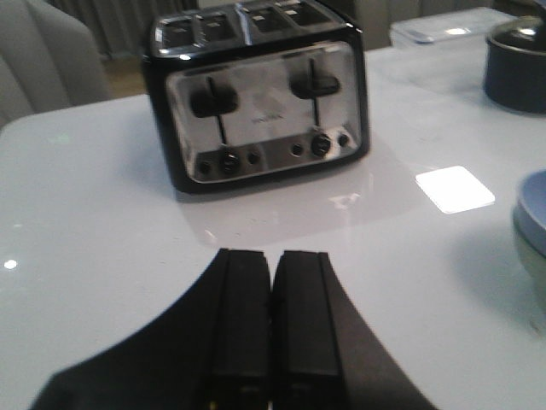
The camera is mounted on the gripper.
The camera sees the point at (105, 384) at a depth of 6.1 cm.
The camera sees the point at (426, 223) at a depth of 44.3 cm.
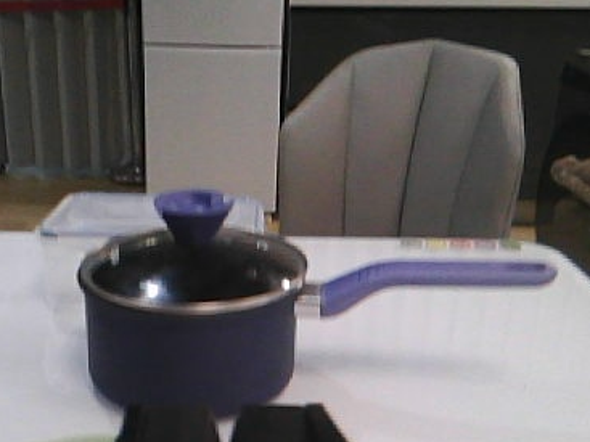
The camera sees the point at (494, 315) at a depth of 76.3 cm.
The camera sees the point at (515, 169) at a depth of 147.2 cm.
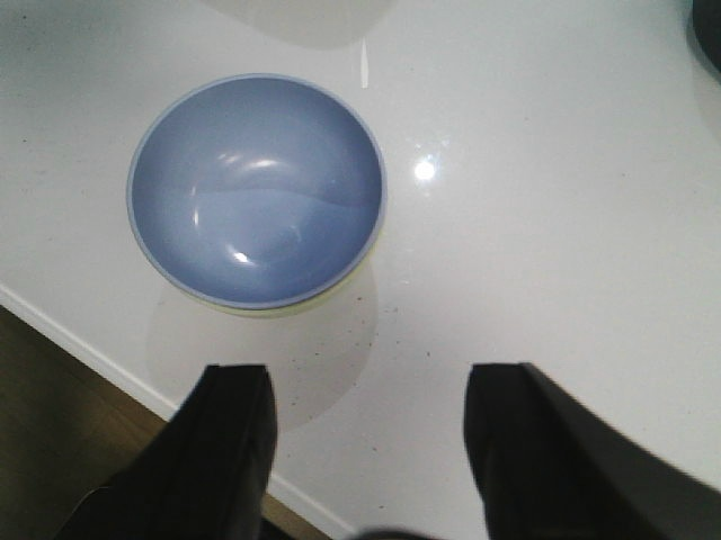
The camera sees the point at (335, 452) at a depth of 30.6 cm.
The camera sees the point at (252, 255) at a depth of 34.1 cm.
